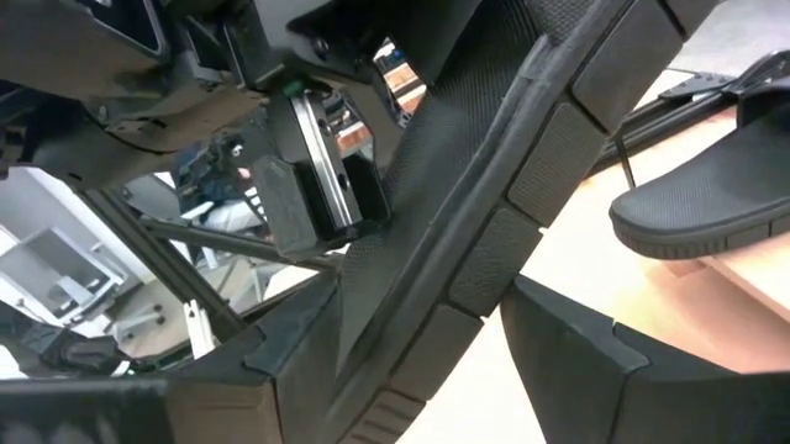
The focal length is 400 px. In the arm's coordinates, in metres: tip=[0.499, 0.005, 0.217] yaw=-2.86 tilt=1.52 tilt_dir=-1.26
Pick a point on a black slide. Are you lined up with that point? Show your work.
Black slide: pixel (519, 185)
Going straight down, the gripper lands at: (430, 287)
Gap right in the picture: about 0.032 m
Gap up in the picture: about 0.000 m
Picture right, in the arm's axes = (cos(yaw), sin(yaw)) = (cos(-2.86), sin(-2.86)) = (-0.961, -0.278)
Picture up, in the arm's axes = (-sin(yaw), cos(yaw)) = (0.278, -0.961)
Move = gap right * picture right + gap up * picture up = 0.032 * (-0.961, -0.278) + 0.000 * (0.278, -0.961) = (-0.031, -0.009) m
Goal = tip + move = (0.499, 0.005) + (-0.031, -0.009) = (0.468, -0.004) m
Length of the move = sqrt((-0.031)^2 + (-0.009)^2) = 0.032 m
Lined up (within 0.02 m)? 0.032 >= 0.02, so no
